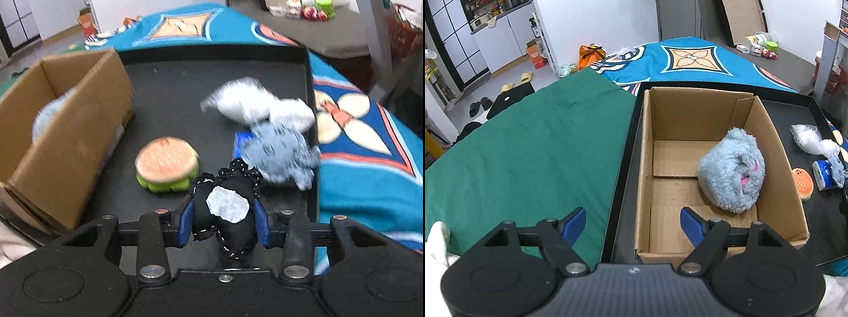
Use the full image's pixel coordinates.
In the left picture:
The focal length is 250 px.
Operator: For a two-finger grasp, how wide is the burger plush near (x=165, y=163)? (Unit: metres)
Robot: The width of the burger plush near (x=165, y=163) is 0.06 m.
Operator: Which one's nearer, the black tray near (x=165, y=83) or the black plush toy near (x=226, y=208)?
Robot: Between the black tray near (x=165, y=83) and the black plush toy near (x=226, y=208), the one closer to the camera is the black plush toy.
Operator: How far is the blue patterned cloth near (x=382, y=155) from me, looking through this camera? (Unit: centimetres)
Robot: Seen from the camera, the blue patterned cloth near (x=382, y=155) lies at a depth of 23 cm.
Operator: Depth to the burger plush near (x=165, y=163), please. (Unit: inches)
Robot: The z-distance from the camera to the burger plush near (x=165, y=163) is 9 in.
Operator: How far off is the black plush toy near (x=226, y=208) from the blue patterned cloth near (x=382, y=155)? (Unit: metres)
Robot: The distance of the blue patterned cloth near (x=382, y=155) from the black plush toy near (x=226, y=208) is about 0.21 m.
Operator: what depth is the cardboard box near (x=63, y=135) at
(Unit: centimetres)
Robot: In camera coordinates, the cardboard box near (x=63, y=135) has a depth of 19 cm.
